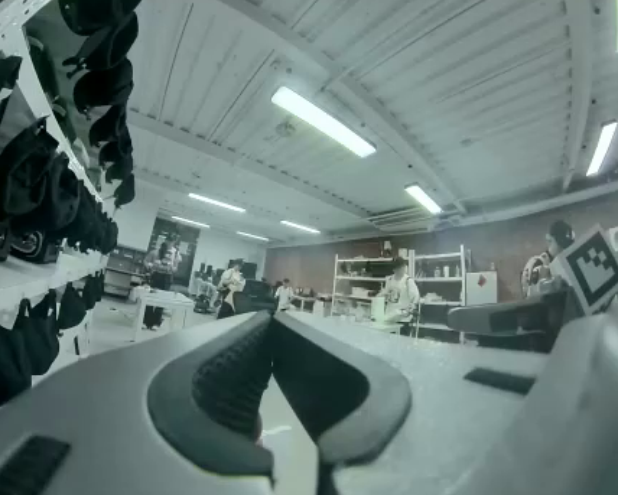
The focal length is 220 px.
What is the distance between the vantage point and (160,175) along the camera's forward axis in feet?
11.932

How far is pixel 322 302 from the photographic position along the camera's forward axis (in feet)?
18.360

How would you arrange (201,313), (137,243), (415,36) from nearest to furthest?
(415,36) < (137,243) < (201,313)

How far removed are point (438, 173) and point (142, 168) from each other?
204.88 inches

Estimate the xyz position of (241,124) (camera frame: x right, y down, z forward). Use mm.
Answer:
(-762, -1446, 2211)

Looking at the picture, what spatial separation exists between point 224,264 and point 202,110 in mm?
3855

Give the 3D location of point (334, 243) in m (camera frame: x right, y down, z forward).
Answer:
(0.646, -0.104, 5.643)

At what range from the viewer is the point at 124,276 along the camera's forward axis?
3.855 m

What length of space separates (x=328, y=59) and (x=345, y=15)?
0.375 m

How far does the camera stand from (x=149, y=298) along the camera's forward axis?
6.366ft

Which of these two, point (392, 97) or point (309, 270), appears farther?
point (309, 270)

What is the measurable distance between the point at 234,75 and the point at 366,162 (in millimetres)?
2070

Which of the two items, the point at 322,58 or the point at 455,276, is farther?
the point at 455,276

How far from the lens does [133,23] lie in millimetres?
256

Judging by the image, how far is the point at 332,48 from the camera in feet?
4.141

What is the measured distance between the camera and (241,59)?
4.398 feet

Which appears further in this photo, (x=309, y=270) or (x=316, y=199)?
(x=309, y=270)

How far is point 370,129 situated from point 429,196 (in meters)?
1.480

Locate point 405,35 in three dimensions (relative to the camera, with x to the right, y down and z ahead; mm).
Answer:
(791, -1466, 1102)

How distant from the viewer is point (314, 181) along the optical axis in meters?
3.627

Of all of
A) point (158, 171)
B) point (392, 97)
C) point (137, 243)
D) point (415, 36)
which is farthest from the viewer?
point (137, 243)

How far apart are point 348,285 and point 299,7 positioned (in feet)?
16.975

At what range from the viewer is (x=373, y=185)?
363.9 cm
